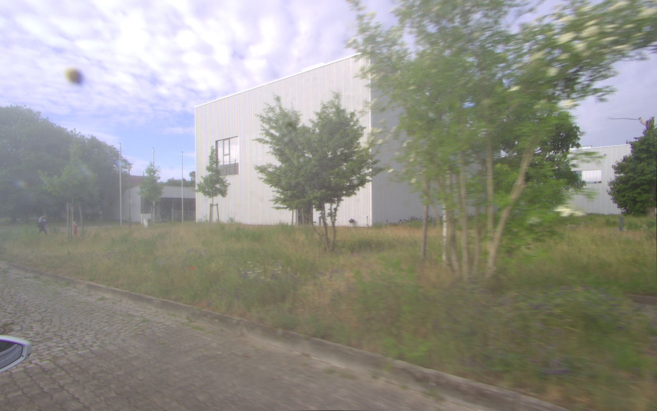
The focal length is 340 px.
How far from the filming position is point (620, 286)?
543 cm

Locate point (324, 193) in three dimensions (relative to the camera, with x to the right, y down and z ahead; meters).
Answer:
(-0.12, -0.42, 8.05)

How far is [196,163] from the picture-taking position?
42.7m

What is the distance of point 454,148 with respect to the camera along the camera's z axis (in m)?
4.09

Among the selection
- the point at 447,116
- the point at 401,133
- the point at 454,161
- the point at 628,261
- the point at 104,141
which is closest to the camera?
the point at 447,116

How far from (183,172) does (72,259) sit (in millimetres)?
30082

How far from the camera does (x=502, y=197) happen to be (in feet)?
12.7

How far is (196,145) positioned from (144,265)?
126ft

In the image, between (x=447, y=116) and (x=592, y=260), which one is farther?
(x=592, y=260)

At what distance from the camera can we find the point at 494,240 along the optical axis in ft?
12.9

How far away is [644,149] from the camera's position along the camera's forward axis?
41015 mm

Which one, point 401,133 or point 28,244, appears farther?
point 28,244

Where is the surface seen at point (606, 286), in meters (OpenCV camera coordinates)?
(4.58, 1.18, 5.55)

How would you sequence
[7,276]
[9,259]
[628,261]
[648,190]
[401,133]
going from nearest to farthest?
[401,133]
[628,261]
[7,276]
[9,259]
[648,190]

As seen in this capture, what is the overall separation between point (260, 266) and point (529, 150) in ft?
15.0

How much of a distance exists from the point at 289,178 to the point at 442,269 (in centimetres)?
502

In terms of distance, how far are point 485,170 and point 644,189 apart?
2080 inches

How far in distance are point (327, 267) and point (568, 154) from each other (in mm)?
4299

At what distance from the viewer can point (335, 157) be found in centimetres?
932

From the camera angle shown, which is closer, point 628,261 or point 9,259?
point 628,261

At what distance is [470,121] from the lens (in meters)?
4.30

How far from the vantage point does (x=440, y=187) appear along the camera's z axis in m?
4.94

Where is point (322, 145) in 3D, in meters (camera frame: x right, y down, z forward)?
(-0.17, -1.63, 8.56)
